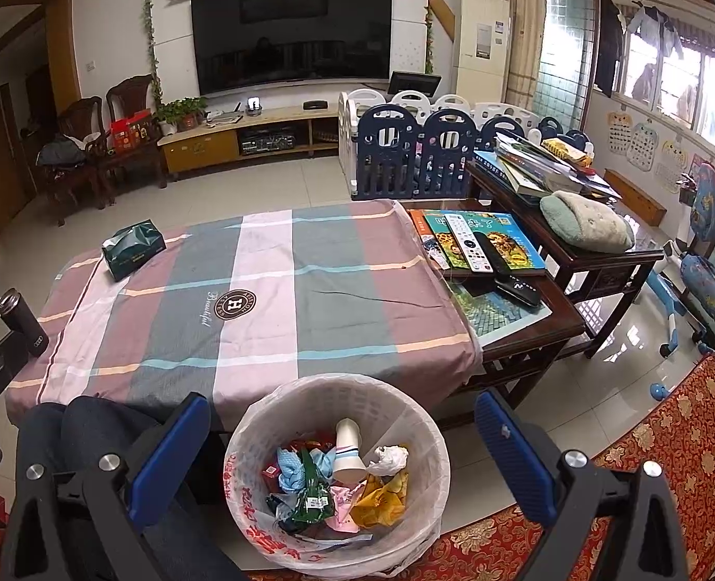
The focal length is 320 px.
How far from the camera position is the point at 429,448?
1.244 feet

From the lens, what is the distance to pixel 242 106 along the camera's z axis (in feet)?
7.711

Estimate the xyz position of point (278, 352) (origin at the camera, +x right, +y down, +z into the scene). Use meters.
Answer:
(-0.124, 0.097, 0.487)

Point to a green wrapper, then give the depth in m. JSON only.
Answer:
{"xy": [313, 500], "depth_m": 0.363}

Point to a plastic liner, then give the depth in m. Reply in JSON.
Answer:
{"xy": [417, 531], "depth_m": 0.285}

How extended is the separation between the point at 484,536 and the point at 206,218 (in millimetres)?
2002

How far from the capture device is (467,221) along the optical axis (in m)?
0.760

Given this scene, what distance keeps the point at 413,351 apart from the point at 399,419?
4.54 inches

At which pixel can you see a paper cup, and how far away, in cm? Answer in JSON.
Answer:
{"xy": [348, 451], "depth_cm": 43.7}

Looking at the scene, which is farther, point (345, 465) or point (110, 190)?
point (110, 190)

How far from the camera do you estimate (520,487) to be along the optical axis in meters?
0.078

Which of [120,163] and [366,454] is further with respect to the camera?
[120,163]

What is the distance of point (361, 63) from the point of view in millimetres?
2300

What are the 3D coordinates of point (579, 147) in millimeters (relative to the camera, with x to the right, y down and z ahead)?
(1643, -1064, 1756)

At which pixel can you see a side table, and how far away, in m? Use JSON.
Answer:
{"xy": [564, 316], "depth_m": 0.563}

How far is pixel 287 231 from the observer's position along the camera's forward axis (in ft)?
2.460

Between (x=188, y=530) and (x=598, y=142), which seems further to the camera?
(x=598, y=142)

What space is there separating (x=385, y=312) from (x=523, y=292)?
0.287m

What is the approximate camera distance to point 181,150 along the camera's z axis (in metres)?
2.072

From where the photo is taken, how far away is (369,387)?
0.440 m

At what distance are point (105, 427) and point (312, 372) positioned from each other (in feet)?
1.051
